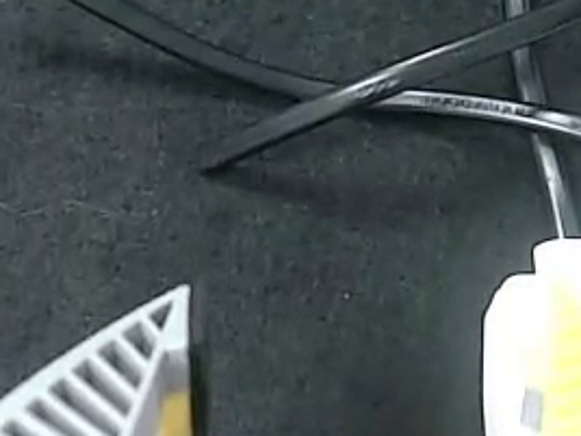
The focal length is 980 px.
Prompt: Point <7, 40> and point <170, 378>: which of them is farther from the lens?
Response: Point <7, 40>.

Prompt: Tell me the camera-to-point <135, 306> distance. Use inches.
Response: 7 inches.

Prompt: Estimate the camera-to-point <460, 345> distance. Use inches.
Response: 7 inches.

